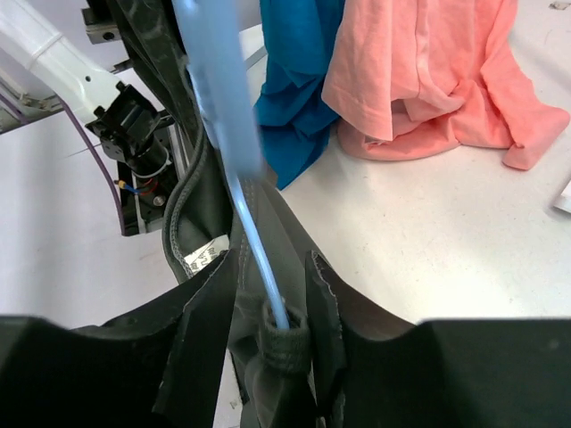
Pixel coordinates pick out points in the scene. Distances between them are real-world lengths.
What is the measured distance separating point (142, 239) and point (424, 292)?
1.309 ft

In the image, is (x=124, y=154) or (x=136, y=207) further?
(x=136, y=207)

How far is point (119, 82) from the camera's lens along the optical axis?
0.452 m

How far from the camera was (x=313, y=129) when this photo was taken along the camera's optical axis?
1.710 feet

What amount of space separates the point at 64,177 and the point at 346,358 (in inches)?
27.54

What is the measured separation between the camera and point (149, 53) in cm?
15.9

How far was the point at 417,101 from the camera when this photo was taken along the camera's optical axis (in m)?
0.436

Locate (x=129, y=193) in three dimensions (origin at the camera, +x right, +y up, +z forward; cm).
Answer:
(-25.0, 4.2, 55.7)

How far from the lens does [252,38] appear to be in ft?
2.308

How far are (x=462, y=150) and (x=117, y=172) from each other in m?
0.556

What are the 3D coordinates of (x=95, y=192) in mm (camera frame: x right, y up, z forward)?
(-325, 46, 591)

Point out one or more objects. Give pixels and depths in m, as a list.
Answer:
- blue garment (294, 80): 0.409 m

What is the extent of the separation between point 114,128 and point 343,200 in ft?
1.045

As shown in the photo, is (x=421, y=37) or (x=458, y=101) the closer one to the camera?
(x=421, y=37)

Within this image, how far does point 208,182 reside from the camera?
0.617ft

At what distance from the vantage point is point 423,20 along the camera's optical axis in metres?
0.338

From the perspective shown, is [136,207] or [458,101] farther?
[136,207]

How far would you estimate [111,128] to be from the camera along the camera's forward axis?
1.471 ft
